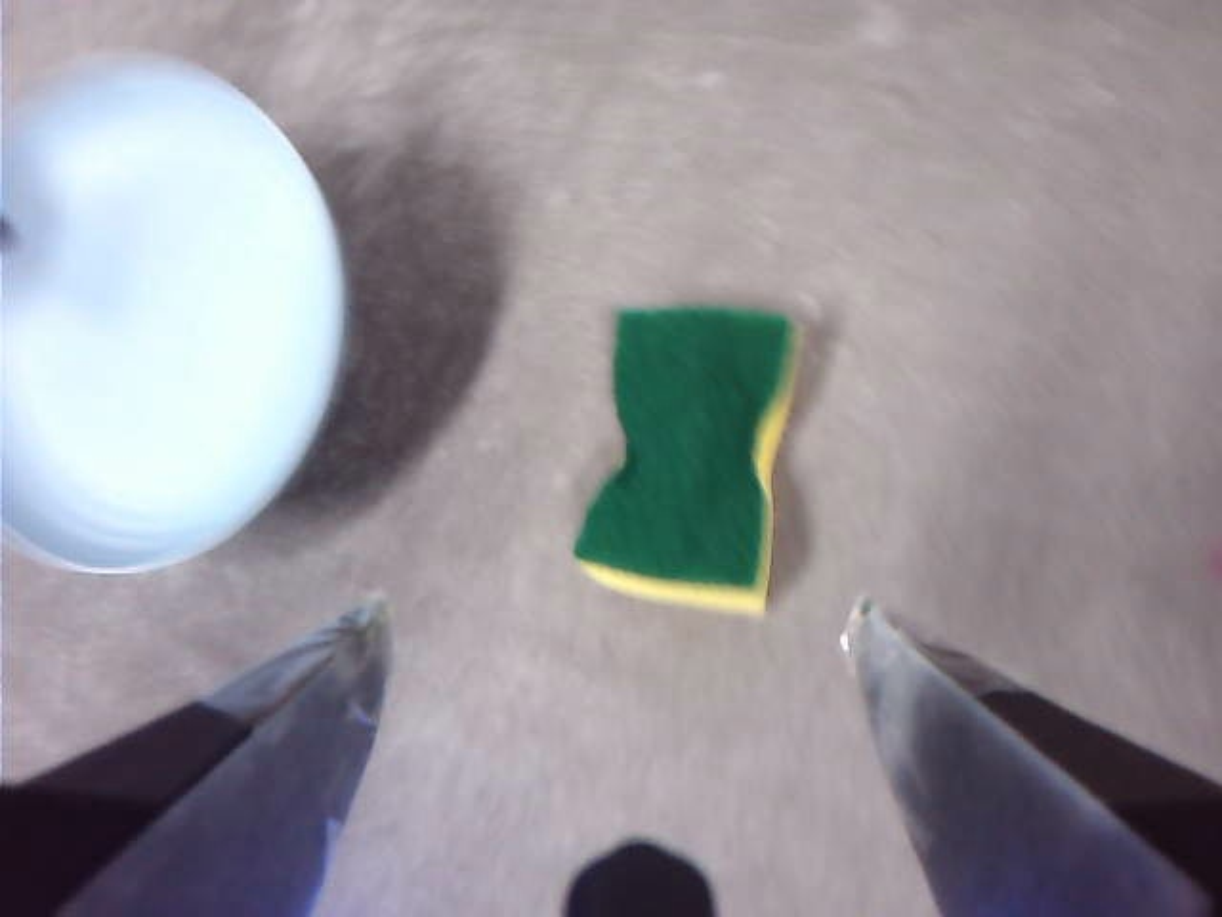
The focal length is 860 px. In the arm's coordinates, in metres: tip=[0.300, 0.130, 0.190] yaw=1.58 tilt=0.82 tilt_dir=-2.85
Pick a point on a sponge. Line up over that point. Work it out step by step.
Sponge: pixel (676, 530)
Going straight down, the gripper lands at: (768, 733)
Gap right in the image ≈ -0.022 m
Gap up in the image ≈ 0.062 m
Image right, in the arm's axes = (cos(yaw), sin(yaw)) = (cos(1.58), sin(1.58)) = (-0.009, 1.000)
Image up, in the arm's axes = (-sin(yaw), cos(yaw)) = (-1.000, -0.009)
Move = gap right × image right + gap up × image up = -0.022 × (-0.009, 1.000) + 0.062 × (-1.000, -0.009) = (-0.062, -0.023) m
Goal = tip + move = (0.300, 0.130) + (-0.062, -0.023) = (0.238, 0.107) m
Length of the move = √((-0.062)² + (-0.023)²) = 0.066 m
Already lined up (within 0.02 m)? 0.066 ≥ 0.02, so no
